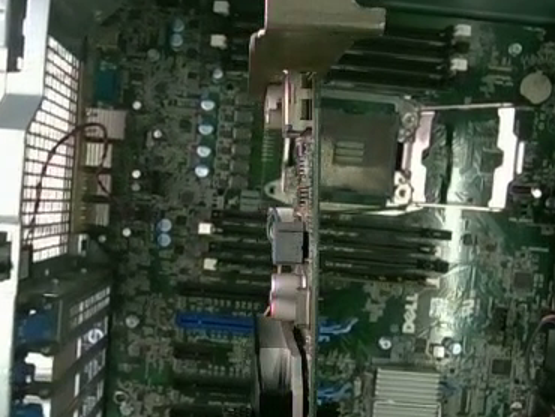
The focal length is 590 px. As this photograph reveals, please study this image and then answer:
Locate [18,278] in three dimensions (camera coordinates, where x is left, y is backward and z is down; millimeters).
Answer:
(102, -228, 27)

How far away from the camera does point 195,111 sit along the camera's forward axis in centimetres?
37.6

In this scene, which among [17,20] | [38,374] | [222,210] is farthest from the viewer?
[222,210]

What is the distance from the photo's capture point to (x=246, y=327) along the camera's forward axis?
37.4 centimetres

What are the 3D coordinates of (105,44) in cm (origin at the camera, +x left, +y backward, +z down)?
(10.0, -34.7, -9.6)

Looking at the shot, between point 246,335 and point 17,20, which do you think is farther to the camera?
point 246,335

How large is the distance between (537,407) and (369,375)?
0.11 metres

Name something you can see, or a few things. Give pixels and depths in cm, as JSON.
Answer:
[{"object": "motherboard", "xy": [185, 180], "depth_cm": 37.7}]

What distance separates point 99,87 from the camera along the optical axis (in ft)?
1.19

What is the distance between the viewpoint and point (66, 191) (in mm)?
327

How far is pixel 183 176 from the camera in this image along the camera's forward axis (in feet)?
1.24

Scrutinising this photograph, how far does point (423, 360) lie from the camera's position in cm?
38.3

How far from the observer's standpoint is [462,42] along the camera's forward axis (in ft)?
1.20

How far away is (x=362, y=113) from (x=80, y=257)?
0.20 m

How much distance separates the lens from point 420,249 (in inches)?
14.94

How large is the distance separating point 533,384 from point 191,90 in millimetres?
293

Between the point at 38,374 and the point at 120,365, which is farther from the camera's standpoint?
the point at 120,365

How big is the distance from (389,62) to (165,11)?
0.472 ft
